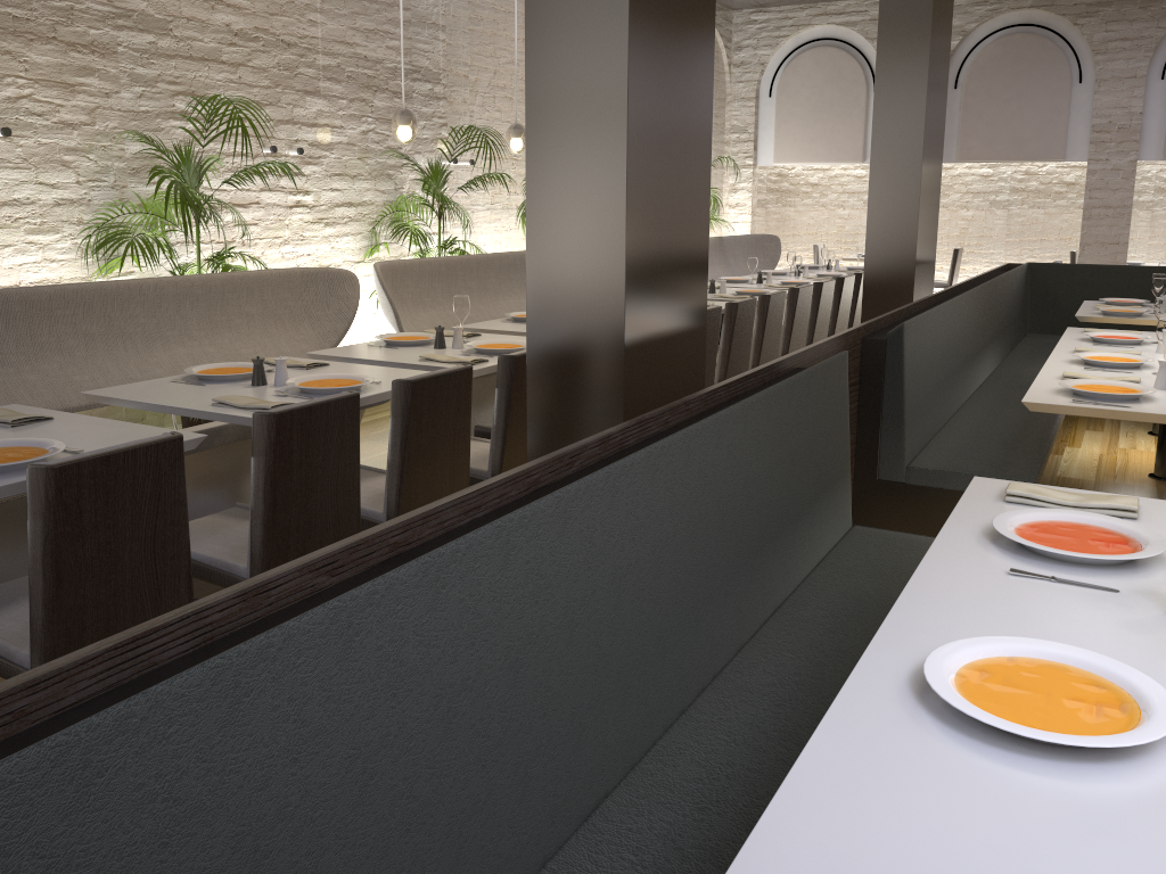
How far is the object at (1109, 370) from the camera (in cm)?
422.8
